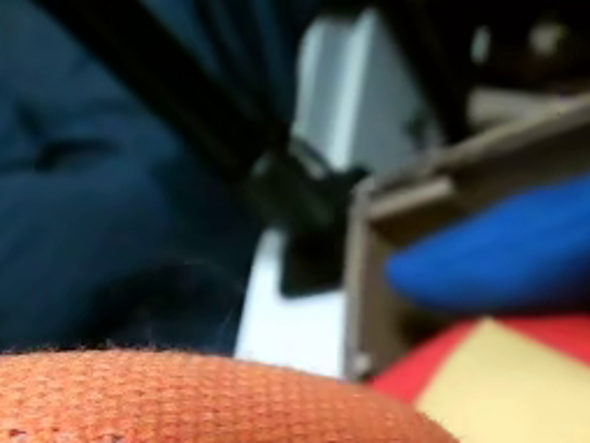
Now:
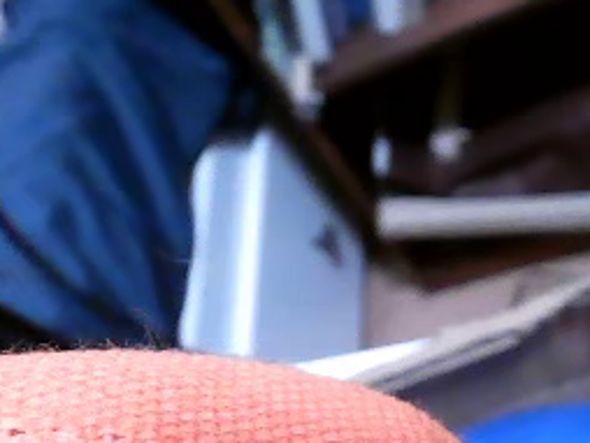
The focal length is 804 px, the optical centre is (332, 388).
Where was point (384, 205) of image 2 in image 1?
[476, 94]
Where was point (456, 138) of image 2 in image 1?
[555, 33]
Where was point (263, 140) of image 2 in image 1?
[368, 20]
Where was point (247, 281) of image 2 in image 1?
[340, 150]
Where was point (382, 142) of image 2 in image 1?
[482, 34]
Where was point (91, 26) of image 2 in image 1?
out of view
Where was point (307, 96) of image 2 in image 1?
out of view
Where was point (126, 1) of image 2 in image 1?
out of view
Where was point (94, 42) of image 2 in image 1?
out of view
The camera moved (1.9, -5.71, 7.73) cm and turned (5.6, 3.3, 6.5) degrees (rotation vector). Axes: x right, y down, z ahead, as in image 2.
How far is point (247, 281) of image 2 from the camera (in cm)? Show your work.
Match in image 1: (340, 150)
Lens distortion: small
Corrected for the turn = (340, 150) rotated by (-5.6, -3.3, -6.5) degrees = (272, 236)
Disparity in y = 236 - 281 = -45 px
Pixels from centre = 236 - 388 = -152 px
Depth = (focal length * move down - pixels from centre * move ahead) / disparity = (804 * (-5.71) - (-152) * 7.73) / (-45) = (-4590.84 - (-1174.96)) / (-45) = -3415.88 / (-45) = 75.9 cm
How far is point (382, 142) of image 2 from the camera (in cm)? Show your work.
Match in image 1: (482, 34)
Lens distortion: small
Corrected for the turn = (482, 34) rotated by (-5.6, -3.3, -6.5) degrees = (395, 115)
Disparity in y = 115 - 142 = -27 px
Pixels from centre = 115 - 388 = -273 px
Depth = (focal length * move down - pixels from centre * move ahead) / disparity = (804 * (-5.71) - (-273) * 7.73) / (-27) = (-4590.84 - (-2110.29)) / (-27) = -2480.55 / (-27) = 91.9 cm
